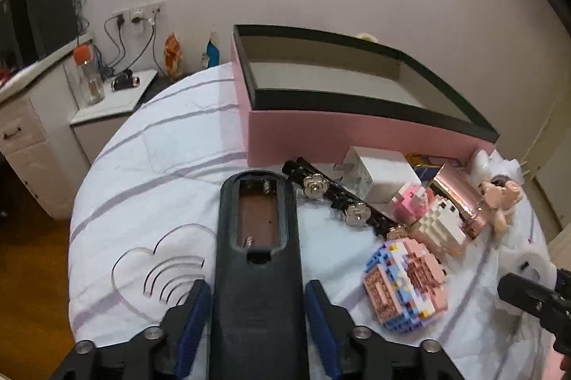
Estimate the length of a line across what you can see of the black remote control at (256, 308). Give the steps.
True size ≈ 4.0 cm
Edges: (212, 309), (304, 307)
Size in the image = √((304 − 212)² + (309 − 307)²) = 92 px
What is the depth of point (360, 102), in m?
0.133
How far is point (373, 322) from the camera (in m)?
0.108
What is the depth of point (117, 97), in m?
0.756
